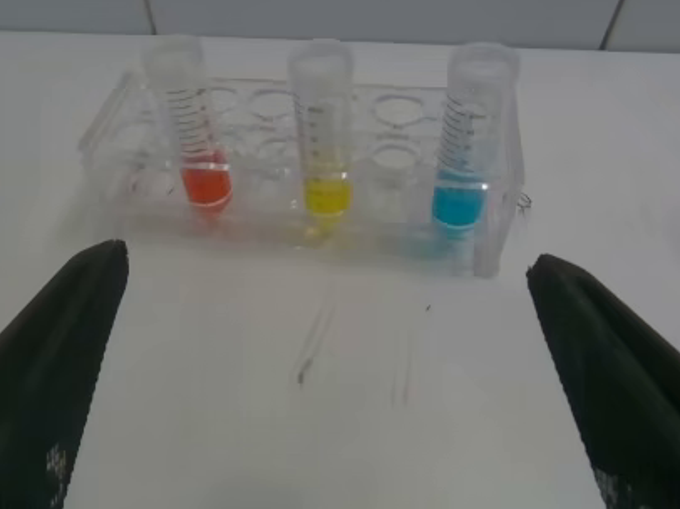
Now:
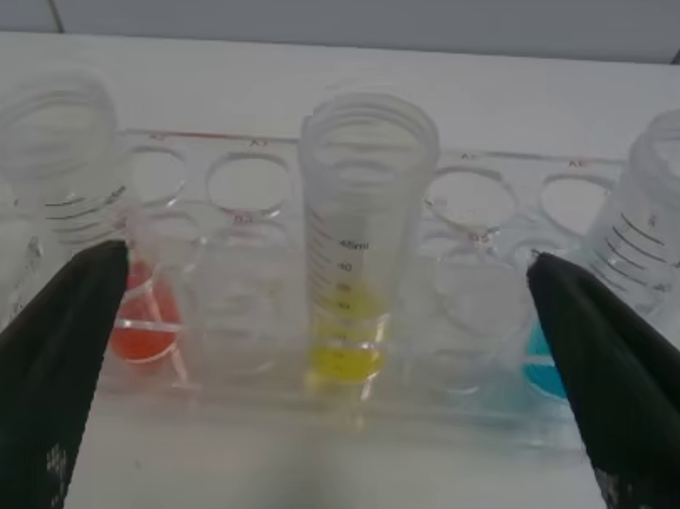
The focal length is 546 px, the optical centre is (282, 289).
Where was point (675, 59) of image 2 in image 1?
[601, 47]
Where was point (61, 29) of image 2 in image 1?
[154, 32]
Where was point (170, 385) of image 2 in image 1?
[223, 233]
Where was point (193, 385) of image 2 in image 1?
[237, 233]
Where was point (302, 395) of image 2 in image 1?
[303, 240]
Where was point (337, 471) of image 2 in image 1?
[321, 278]
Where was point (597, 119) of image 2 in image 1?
[532, 84]
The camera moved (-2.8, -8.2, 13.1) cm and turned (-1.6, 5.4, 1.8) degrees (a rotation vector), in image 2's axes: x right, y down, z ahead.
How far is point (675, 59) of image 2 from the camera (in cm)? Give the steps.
Same point in image 1: (601, 47)
Lens distortion: small
Without the rotation = (601, 47) rotated by (1.6, -5.4, -1.8) degrees = (531, 32)
Shift in x = 531 - 675 = -144 px
Pixels from centre = 531 - 282 = 249 px
Depth = (focal length * move right - pixels from centre * move ahead) / shift = (546 * (-2.8) - 249 * 13.1) / (-144) = (-1528.8 - 3261.9) / (-144) = -4790.7 / (-144) = 33.3 cm
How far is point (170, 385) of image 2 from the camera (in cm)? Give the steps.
Same point in image 1: (223, 233)
Lens distortion: small
Without the rotation = (223, 233) rotated by (1.6, -5.4, -1.8) degrees = (168, 219)
Shift in y = 219 - 385 = -166 px
Pixels from centre = 219 - 289 = -70 px
Depth = (focal length * move down - pixels from centre * move ahead) / shift = (546 * (-8.2) - (-70) * 13.1) / (-166) = (-4477.2 - (-917)) / (-166) = -3560.2 / (-166) = 21.4 cm
